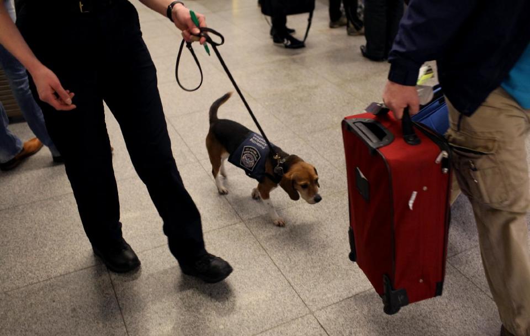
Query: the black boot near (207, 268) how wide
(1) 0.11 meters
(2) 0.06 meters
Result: 1
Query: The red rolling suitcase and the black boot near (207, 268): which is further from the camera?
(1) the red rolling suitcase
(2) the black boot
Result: 2
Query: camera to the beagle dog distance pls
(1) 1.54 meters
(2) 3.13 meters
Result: 2
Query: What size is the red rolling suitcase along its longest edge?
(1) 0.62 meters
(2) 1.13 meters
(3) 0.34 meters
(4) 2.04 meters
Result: 1
